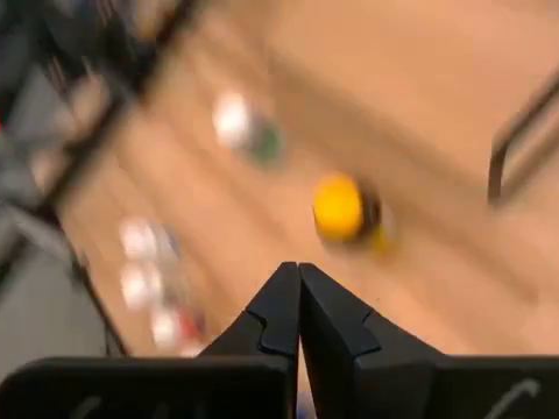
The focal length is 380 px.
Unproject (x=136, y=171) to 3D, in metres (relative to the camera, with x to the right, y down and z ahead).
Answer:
(-0.261, -0.069, 0.682)

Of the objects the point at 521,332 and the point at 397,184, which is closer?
the point at 521,332

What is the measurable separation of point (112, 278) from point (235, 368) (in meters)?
0.696

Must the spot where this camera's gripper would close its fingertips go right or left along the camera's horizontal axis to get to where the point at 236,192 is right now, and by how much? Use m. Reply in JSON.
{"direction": "left", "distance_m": 0.072}

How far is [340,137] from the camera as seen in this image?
1.690 feet

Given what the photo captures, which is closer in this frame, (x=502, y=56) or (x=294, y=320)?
(x=294, y=320)

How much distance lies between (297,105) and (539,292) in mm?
374

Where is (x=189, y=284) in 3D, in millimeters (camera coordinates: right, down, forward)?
(-140, 116, 580)

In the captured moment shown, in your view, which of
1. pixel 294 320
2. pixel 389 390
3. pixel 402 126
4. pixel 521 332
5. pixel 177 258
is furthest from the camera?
pixel 177 258

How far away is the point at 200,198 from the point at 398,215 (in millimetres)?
306

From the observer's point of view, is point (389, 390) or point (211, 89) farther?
point (211, 89)

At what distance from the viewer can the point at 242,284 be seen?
0.538 m

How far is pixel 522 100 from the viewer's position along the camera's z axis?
0.387m

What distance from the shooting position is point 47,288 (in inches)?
69.80

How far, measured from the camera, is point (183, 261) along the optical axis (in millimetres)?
594

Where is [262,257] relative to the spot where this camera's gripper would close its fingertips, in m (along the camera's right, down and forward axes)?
(-0.031, 0.049, 0.423)

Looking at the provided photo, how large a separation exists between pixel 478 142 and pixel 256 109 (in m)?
0.317

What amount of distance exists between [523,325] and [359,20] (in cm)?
40.0

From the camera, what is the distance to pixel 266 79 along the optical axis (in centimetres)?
59.0

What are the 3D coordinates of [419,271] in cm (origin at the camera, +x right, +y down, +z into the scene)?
(16.1, 7.2, 44.0)

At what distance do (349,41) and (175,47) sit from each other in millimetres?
365

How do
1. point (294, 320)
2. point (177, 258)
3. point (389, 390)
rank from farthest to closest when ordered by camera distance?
point (177, 258) → point (294, 320) → point (389, 390)

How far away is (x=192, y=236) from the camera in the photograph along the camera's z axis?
0.595 meters

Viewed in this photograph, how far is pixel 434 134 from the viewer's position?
42.1cm

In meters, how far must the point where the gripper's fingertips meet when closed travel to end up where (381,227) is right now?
0.335

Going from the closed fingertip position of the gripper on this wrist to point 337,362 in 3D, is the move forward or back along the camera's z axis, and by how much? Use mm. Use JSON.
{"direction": "back", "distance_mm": 40}

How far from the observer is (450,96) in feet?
1.378
